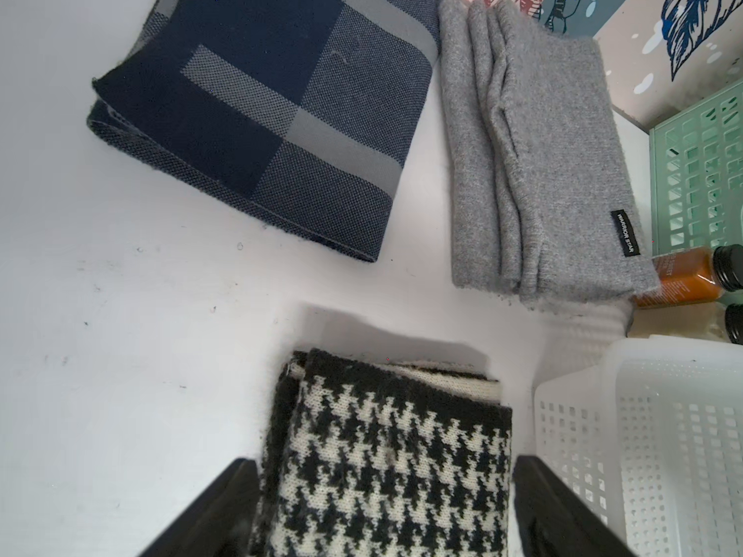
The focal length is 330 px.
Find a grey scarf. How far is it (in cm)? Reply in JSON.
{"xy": [534, 160], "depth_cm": 31.7}
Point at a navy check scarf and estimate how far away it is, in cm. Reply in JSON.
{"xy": [267, 120], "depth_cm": 26.2}
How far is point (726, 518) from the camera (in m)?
0.32
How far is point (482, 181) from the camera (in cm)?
32.2
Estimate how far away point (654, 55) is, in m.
0.46
